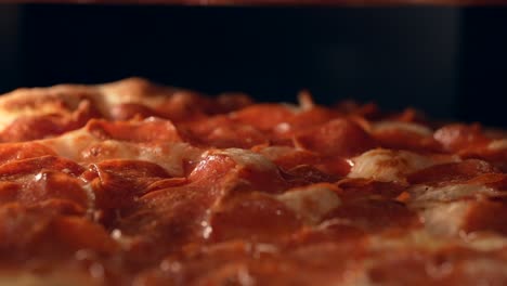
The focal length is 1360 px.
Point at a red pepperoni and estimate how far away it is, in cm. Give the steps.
Position in the image: (238, 173)
Opposite edges: (196, 167), (287, 184)
Apparent span = √((287 - 196)² + (184 - 167)²) = 93 px
Real span ≈ 3.2 cm
Distance = focal length · real span / apparent span = 1360 · 3.2 / 93 = 46.8 cm
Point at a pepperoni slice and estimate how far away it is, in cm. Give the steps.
Position in the image: (135, 130)
Opposite edges: (87, 128), (178, 133)
Apparent span = √((178 - 87)² + (133 - 128)²) = 91 px
Real span ≈ 3.6 cm
Distance = focal length · real span / apparent span = 1360 · 3.6 / 91 = 53.8 cm
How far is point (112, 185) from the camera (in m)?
0.464
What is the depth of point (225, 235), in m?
0.431
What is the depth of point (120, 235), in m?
0.429
